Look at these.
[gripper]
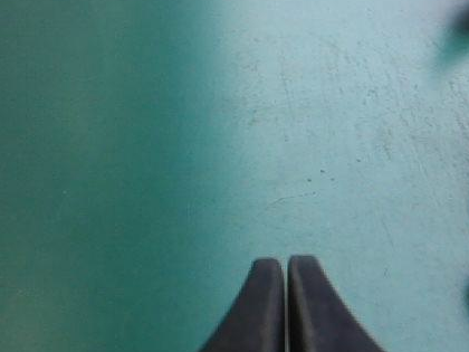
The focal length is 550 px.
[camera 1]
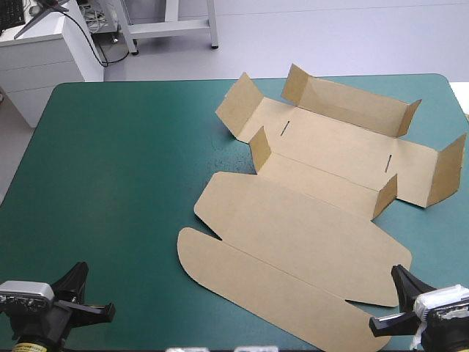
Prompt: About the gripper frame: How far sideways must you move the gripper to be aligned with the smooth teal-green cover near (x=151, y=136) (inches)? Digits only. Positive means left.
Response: 3.9

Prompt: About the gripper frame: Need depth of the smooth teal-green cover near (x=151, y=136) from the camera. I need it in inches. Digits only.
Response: 17.0

